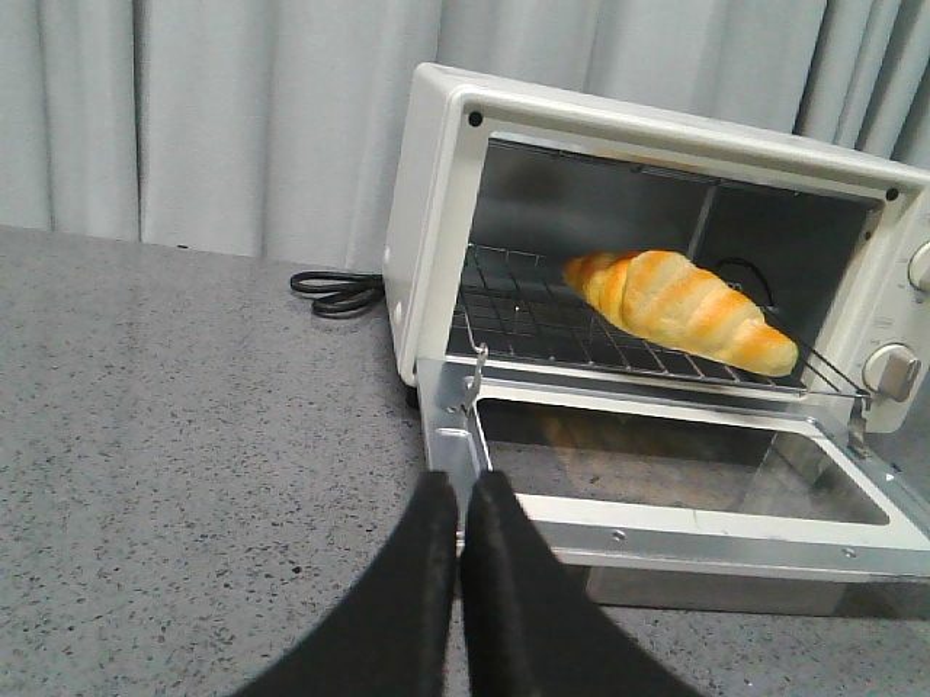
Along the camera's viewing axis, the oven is 17.5 inches out.
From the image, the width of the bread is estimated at 2.1 inches.
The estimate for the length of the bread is 6.0 inches.
